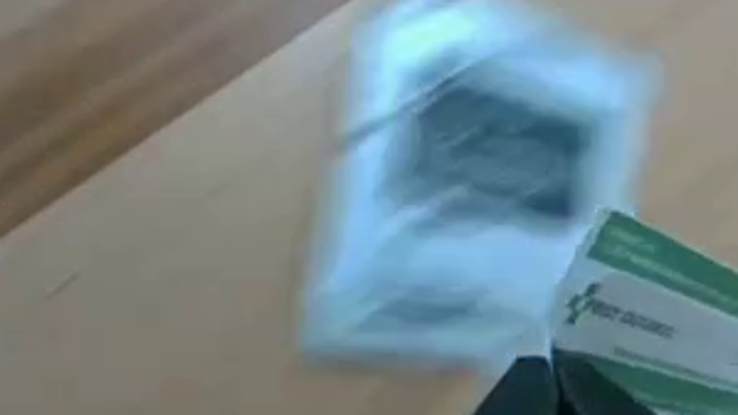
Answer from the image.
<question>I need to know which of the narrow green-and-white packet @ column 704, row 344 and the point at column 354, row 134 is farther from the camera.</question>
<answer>narrow green-and-white packet @ column 704, row 344</answer>
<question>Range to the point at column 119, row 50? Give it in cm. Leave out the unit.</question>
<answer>10.3</answer>
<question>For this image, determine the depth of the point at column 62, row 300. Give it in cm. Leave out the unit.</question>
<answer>10.3</answer>
